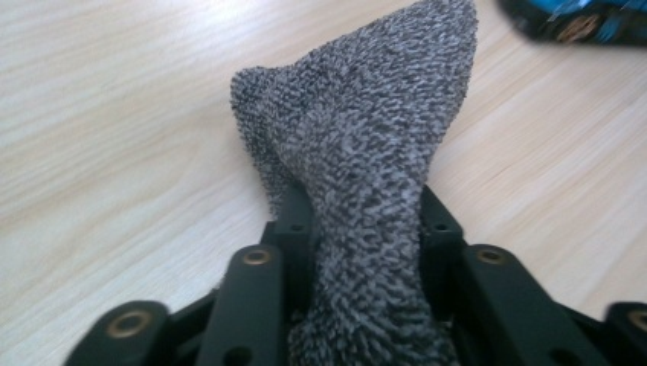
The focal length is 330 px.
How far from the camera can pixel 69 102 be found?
147 mm

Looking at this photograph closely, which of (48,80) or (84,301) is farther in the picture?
(48,80)

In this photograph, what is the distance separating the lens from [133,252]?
12.6cm

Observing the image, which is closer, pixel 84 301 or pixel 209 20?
pixel 84 301

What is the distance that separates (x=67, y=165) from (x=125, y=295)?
0.200 ft

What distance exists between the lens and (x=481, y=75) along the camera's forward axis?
17.5cm

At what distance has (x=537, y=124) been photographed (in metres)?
0.166

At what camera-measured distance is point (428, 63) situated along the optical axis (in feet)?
0.277

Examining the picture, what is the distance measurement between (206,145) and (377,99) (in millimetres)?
91

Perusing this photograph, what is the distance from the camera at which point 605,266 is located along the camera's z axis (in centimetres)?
14.0

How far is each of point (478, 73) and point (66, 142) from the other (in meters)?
0.199

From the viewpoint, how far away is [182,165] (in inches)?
5.55

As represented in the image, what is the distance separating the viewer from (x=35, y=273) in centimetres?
12.0

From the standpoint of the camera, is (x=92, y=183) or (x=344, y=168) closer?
(x=344, y=168)

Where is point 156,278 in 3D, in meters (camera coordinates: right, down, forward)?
(-0.063, 0.036, 0.123)

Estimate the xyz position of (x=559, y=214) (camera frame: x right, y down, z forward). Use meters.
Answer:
(0.106, 0.014, 0.148)

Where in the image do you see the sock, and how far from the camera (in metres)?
[366,145], 0.076 metres

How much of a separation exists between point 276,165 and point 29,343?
10.4 centimetres
